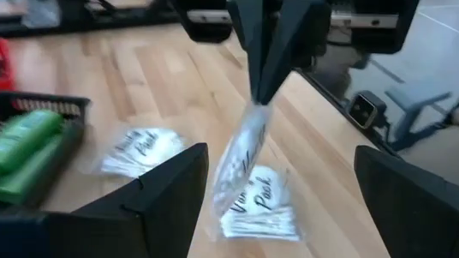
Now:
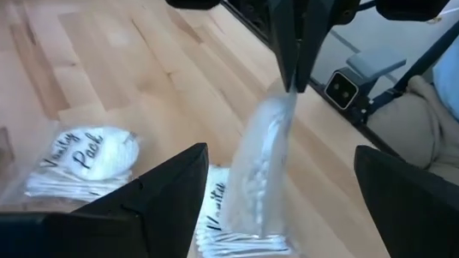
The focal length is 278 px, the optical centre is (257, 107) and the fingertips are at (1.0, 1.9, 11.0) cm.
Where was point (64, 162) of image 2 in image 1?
[129, 150]
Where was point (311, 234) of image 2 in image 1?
[318, 228]
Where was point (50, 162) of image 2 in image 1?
[119, 149]
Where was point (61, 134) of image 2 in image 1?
[128, 131]
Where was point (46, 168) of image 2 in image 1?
[116, 153]
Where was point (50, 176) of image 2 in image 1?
[118, 159]
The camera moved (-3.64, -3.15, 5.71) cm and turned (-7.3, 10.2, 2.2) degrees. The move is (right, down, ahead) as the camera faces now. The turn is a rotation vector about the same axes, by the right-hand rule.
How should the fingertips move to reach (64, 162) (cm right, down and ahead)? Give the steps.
Match in image 1: (129, 150)
Lens distortion: small
Corrected for the turn = (129, 150) rotated by (7.3, -10.2, -2.2) degrees = (67, 123)
Disparity in y = 123 - 162 = -39 px
Pixels from centre = 123 - 107 = 16 px
Depth = (focal length * move down - pixels from centre * move ahead) / disparity = (278 * (-3.15) - 16 * 5.71) / (-39) = (-875.7 - 91.36) / (-39) = -967.06 / (-39) = 24.8 cm
Right of the camera: about -17.4 cm
Down from the camera: about 5.0 cm
Offset = (right, down, depth) - fingertips = (-17.4, 5.0, 24.8) - (1.0, 1.9, 11.0) = (-18.4, 3.1, 13.8) cm
Would the fingertips close on that exact spot? no
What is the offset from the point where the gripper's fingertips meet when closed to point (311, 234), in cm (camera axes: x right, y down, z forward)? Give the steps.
Match in image 1: (318, 228)
Lens distortion: small
Corrected for the turn = (318, 228) rotated by (7.3, -10.2, -2.2) degrees = (270, 184)
Disparity in y = 184 - 234 = -50 px
Pixels from centre = 184 - 107 = 77 px
Depth = (focal length * move down - pixels from centre * move ahead) / disparity = (278 * (-3.15) - 77 * 5.71) / (-50) = (-875.7 - 439.67) / (-50) = -1315.37 / (-50) = 26.3 cm
Right of the camera = (x - centre x) * depth / focal length = (311 - 257) * 26.3 / 278 = 5.1 cm
Down from the camera = (y - centre y) * depth / focal length = (234 - 107) * 26.3 / 278 = 12.0 cm
Offset = (right, down, depth) - fingertips = (5.1, 12.0, 26.3) - (1.0, 1.9, 11.0) = (4.1, 10.1, 15.3) cm
Would the fingertips close on that exact spot? no
